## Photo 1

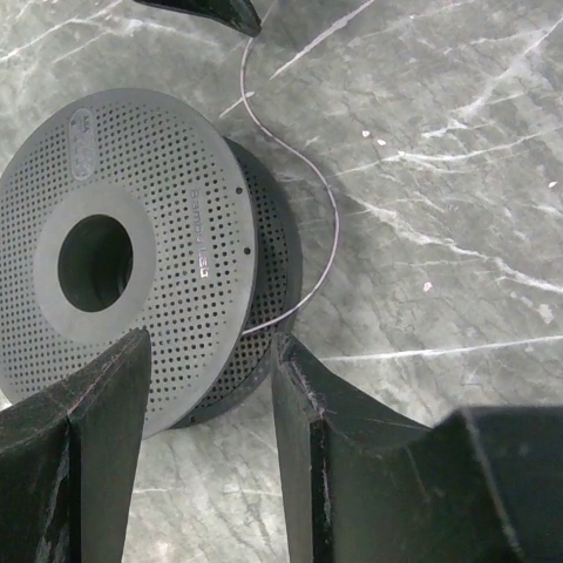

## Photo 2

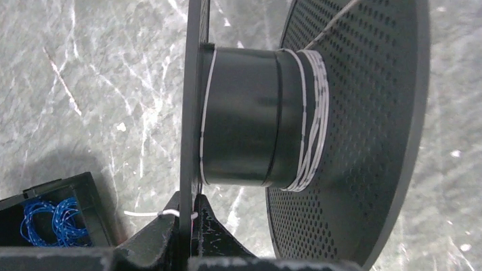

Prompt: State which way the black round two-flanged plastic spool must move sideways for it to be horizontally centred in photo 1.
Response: right

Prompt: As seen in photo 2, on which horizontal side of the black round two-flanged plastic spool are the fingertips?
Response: left

